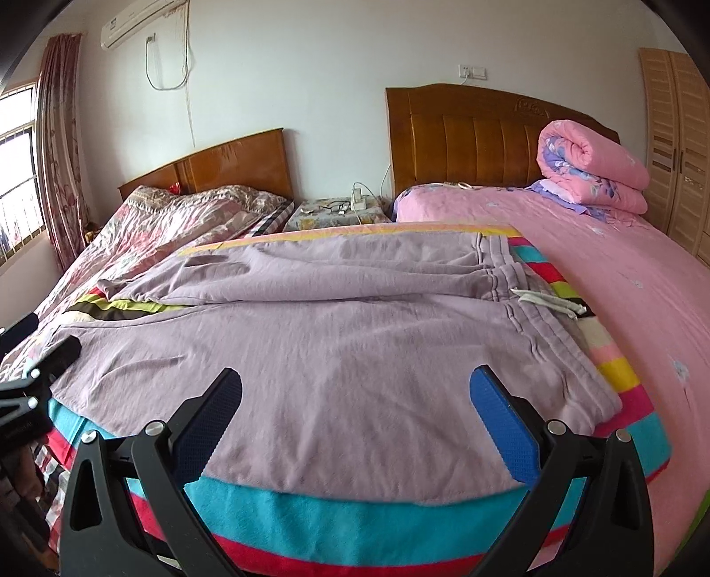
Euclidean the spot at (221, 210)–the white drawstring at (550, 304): 1431 mm.
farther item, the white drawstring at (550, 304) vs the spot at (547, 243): The spot at (547, 243).
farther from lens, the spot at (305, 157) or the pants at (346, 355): The spot at (305, 157).
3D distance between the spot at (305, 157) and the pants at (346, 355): 1528 mm.
